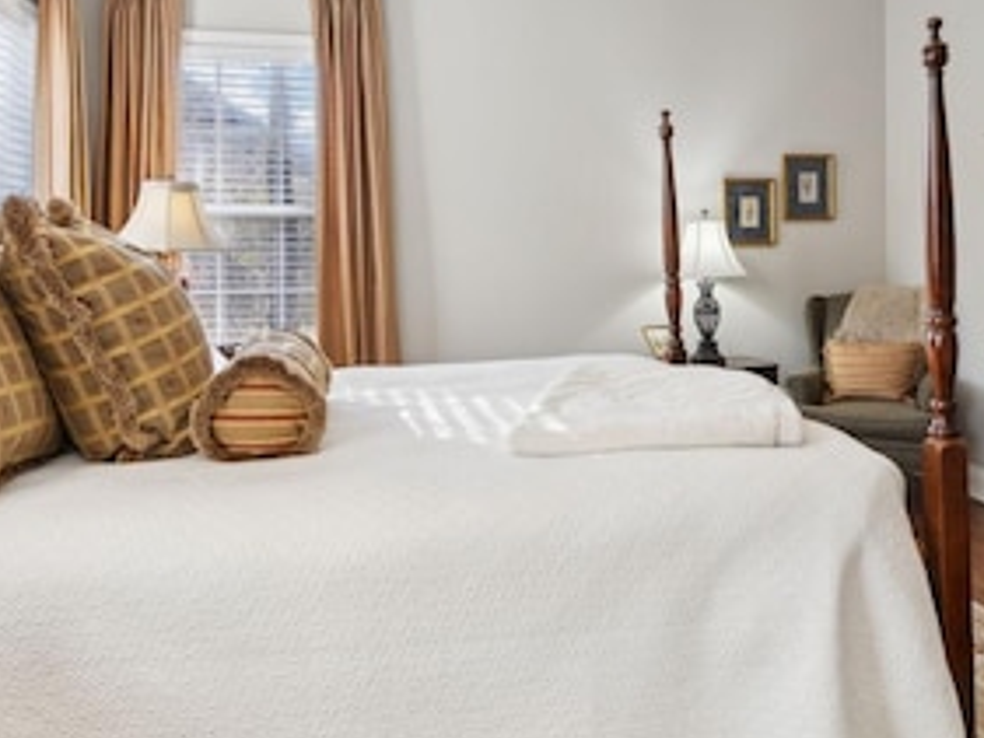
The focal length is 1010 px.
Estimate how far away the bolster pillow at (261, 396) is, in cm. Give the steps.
Edges: (191, 414), (328, 414)
Real size ≈ 25.0 cm
Size in pixels = 328 − 191 = 137 px
Depth = focal length × real size ÷ size in pixels = 1010 × 25.0 ÷ 137 = 184.3 cm
